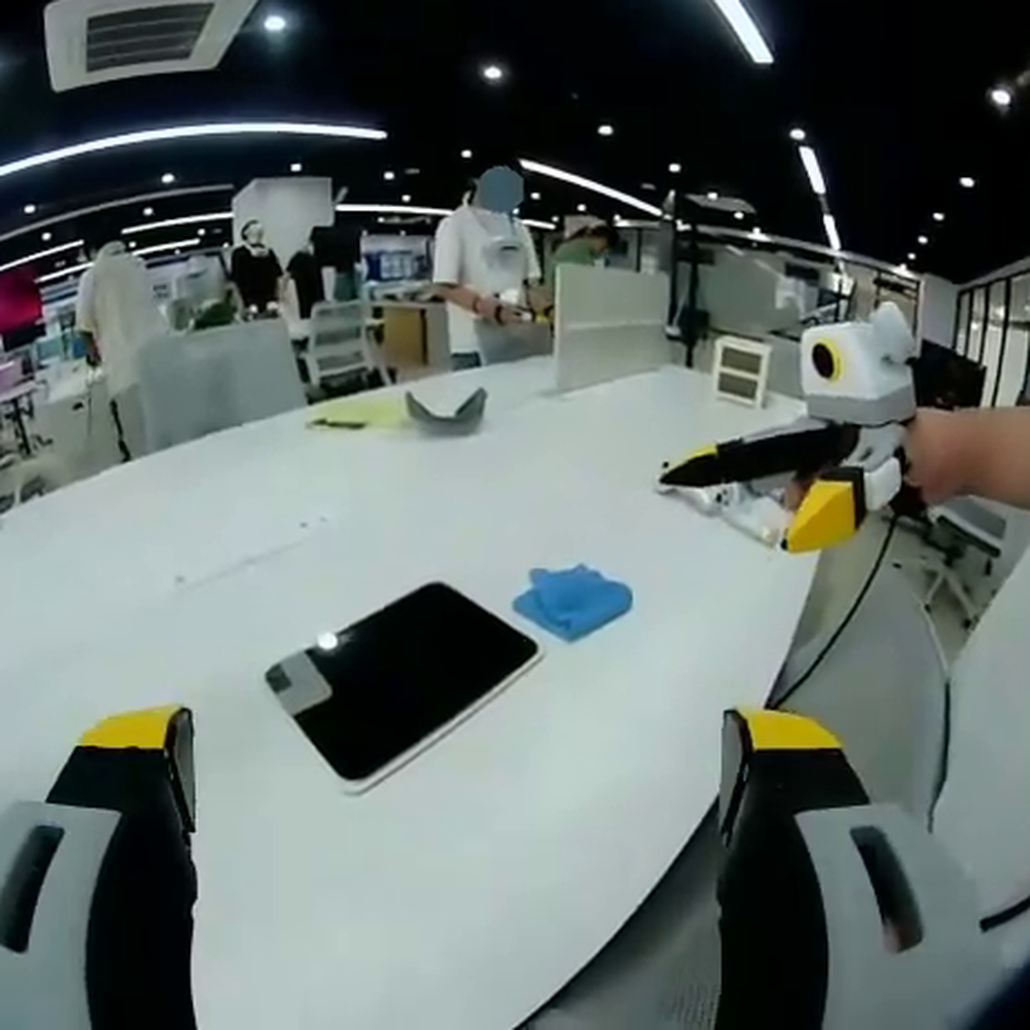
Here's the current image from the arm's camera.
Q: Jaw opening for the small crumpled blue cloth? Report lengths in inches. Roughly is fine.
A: I'd say 4 inches.
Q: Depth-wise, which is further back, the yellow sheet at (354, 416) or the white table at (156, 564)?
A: the yellow sheet
